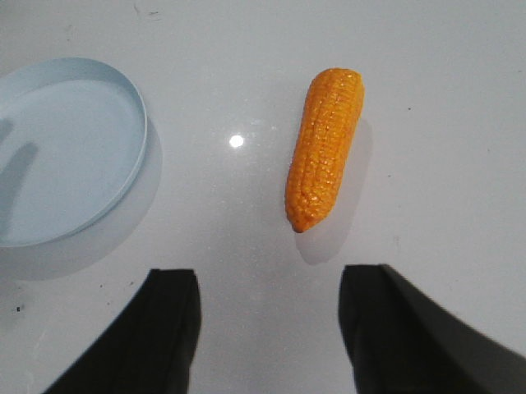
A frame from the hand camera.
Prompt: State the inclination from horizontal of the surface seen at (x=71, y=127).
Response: 1 deg

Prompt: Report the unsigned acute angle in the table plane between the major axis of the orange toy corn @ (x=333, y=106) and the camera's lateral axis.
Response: 71 deg

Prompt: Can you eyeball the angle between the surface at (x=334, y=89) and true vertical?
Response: 88 deg

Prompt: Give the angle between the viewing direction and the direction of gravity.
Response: 24 deg

